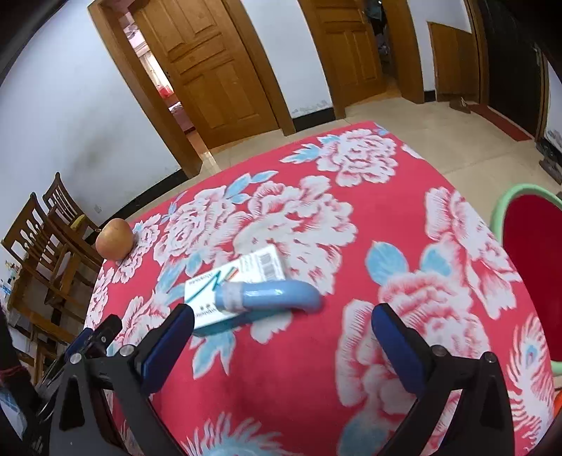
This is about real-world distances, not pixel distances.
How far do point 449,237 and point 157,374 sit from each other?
21.1 centimetres

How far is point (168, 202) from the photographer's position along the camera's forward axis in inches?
13.30

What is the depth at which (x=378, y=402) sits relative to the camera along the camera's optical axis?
94 mm

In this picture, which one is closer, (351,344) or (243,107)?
(351,344)

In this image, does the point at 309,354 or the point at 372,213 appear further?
the point at 372,213

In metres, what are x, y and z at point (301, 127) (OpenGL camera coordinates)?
(0.154, 0.925, -1.538)

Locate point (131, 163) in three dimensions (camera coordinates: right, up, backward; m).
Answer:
(-1.288, 0.686, -1.427)

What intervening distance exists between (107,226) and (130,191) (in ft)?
6.004

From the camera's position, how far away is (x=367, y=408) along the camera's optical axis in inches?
3.70

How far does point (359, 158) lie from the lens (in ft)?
0.774

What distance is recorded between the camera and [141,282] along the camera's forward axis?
0.766 ft

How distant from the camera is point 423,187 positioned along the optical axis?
0.585 feet

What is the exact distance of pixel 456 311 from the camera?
0.349 feet

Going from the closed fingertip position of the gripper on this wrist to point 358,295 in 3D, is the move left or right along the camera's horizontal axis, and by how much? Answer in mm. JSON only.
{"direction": "right", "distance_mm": 53}

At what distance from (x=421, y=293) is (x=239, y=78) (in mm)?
1881

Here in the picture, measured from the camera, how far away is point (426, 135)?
108.4 centimetres

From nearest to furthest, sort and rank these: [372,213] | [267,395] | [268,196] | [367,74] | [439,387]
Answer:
[439,387] → [267,395] → [372,213] → [268,196] → [367,74]

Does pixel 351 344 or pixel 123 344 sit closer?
pixel 351 344

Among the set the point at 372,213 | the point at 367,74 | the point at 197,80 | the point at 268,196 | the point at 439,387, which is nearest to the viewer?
the point at 439,387

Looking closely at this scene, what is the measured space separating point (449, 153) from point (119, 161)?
2.454m

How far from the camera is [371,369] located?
0.358 ft

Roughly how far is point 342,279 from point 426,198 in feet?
0.387

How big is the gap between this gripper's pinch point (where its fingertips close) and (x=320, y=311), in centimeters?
3.3

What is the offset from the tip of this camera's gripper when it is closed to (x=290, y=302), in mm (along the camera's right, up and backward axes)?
(4, 0, 0)

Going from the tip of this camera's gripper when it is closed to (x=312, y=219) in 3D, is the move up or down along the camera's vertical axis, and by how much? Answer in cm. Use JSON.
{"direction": "up", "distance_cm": 6.0}

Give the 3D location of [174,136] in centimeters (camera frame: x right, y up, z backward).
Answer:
(-85.3, 85.3, -141.5)

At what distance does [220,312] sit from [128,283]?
0.642 feet
